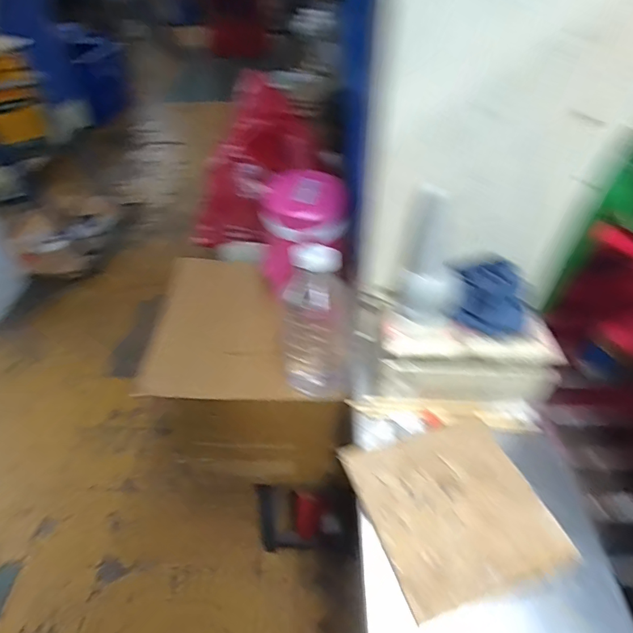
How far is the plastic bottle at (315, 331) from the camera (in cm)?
65.2
